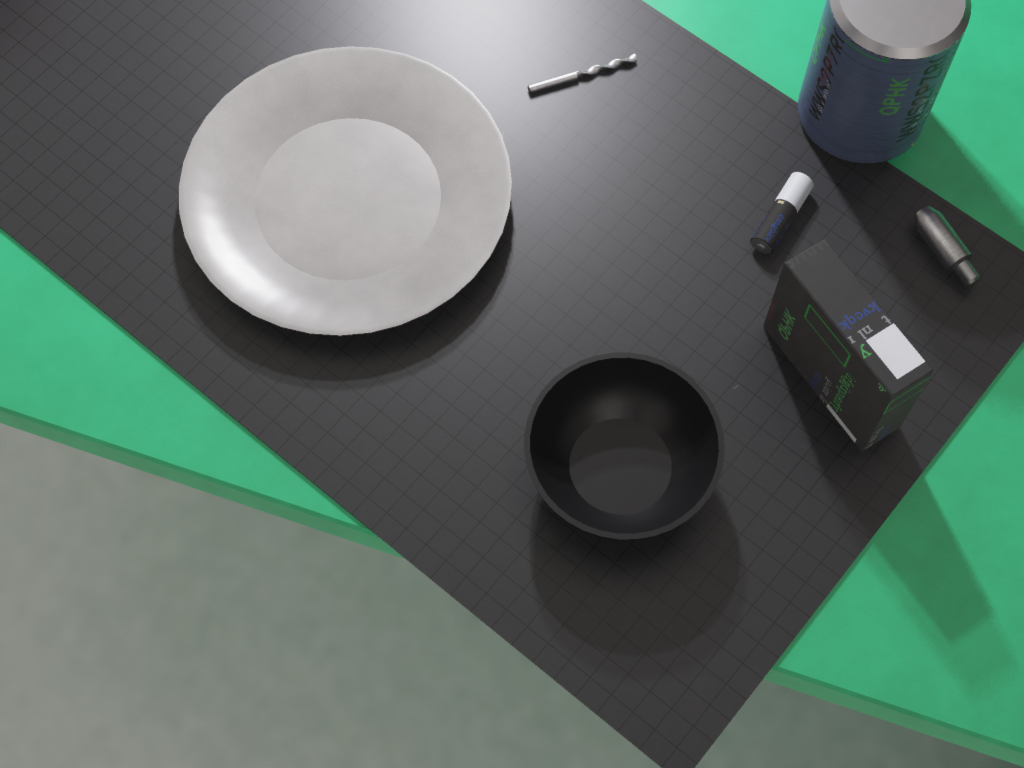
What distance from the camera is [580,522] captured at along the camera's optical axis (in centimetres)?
77.3

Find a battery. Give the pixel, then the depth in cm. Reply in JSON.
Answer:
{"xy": [782, 213], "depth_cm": 86.8}

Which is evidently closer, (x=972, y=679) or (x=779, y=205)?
(x=972, y=679)

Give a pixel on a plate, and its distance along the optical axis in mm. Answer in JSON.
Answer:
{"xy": [345, 190], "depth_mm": 887}

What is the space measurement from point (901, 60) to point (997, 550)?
0.847 ft

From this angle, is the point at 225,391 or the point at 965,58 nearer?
the point at 225,391

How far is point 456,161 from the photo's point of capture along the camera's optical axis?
34.97 inches

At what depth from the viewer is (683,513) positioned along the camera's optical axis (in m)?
0.79

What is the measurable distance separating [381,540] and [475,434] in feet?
0.25

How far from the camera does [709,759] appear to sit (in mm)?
1605

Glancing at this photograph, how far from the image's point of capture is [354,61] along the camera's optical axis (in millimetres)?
908

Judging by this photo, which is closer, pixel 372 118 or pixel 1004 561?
pixel 1004 561

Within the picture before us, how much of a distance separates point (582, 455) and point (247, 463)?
0.18 m

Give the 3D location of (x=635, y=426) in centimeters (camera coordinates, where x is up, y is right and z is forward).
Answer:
(-2.3, 6.6, 82.8)

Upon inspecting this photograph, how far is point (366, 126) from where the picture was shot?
0.90 m

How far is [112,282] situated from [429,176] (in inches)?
7.41

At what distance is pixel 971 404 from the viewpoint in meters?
0.84

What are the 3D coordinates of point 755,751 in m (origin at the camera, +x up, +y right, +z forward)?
(-0.380, 0.252, 1.608)

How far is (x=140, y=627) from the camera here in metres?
1.66
